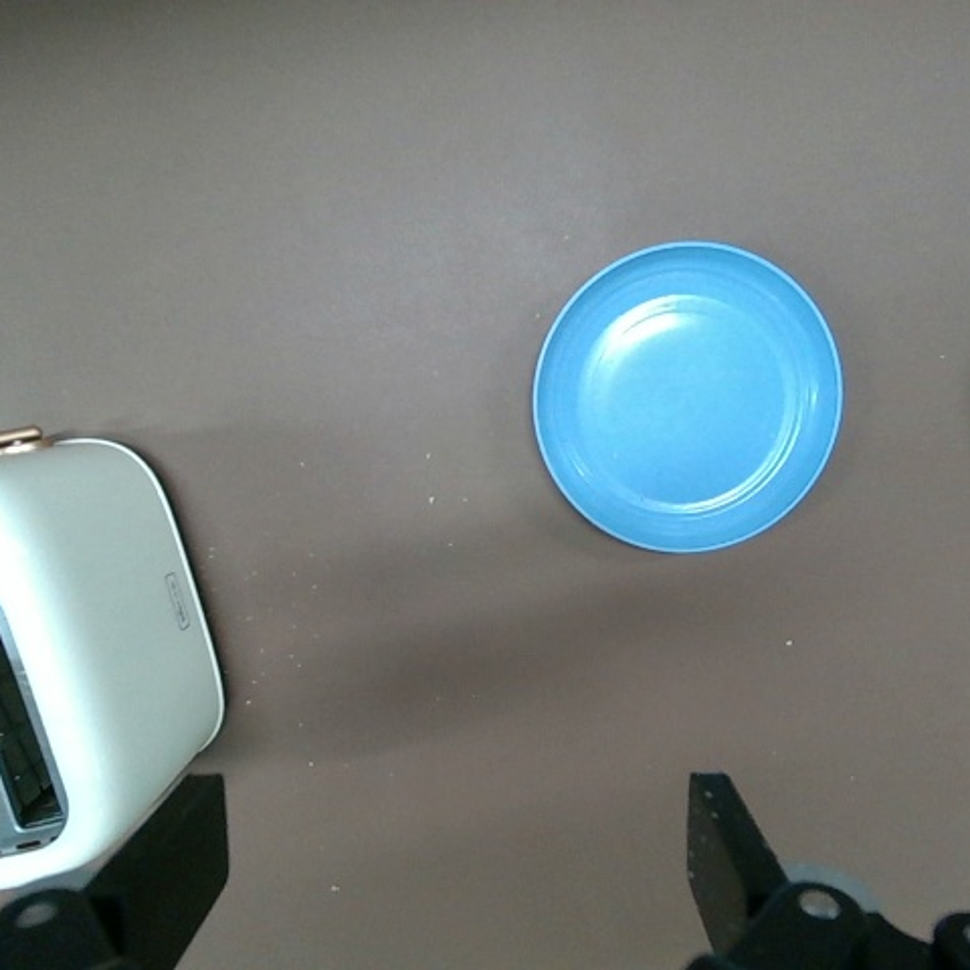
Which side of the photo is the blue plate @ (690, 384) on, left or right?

Right

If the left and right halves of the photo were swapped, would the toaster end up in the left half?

No

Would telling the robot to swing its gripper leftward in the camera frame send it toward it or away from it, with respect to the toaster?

Toward it

